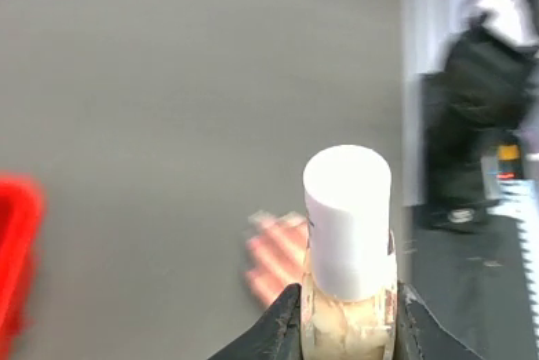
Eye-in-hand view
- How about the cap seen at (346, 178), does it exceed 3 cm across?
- no
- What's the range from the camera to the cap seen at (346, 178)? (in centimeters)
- The camera is 9.4 cm from the cap seen at (346, 178).
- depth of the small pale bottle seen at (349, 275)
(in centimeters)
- Around 10.7 cm.
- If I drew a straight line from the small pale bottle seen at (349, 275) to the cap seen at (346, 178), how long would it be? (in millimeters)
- Just about 22 mm.
